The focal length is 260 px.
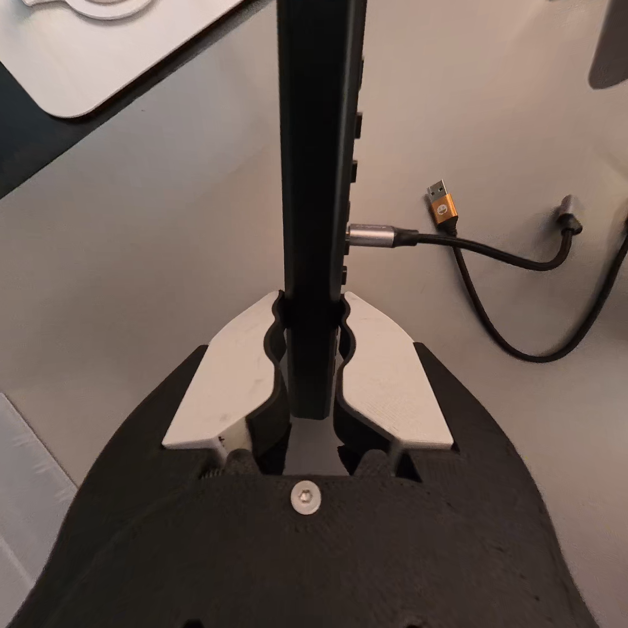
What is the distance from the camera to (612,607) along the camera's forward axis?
0.582 feet

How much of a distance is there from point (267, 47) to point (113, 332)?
26.1 centimetres

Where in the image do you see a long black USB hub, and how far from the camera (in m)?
[316,170], 0.086 m

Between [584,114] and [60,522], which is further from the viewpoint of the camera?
[584,114]

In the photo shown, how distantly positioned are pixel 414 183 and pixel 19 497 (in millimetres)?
329

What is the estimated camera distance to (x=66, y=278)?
0.197m

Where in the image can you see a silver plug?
(370, 235)

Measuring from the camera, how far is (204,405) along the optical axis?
0.236ft

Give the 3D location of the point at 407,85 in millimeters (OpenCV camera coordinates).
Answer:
(78, -189, 218)

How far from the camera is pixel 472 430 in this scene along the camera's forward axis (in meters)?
0.065

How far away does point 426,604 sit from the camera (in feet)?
0.126

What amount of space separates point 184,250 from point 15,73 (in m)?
0.199

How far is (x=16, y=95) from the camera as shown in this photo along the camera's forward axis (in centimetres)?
21.2

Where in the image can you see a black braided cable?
(495,253)

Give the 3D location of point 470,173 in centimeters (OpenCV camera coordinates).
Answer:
(12.5, -11.2, 21.0)

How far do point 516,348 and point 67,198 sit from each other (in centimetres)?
36.1

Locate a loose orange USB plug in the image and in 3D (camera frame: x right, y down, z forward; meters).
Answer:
(441,206), at (0.096, -0.080, 0.198)

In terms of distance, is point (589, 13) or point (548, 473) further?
point (589, 13)

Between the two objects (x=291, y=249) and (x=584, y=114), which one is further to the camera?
(x=584, y=114)

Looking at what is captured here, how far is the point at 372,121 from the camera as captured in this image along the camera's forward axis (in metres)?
0.214

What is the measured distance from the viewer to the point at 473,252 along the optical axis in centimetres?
20.4
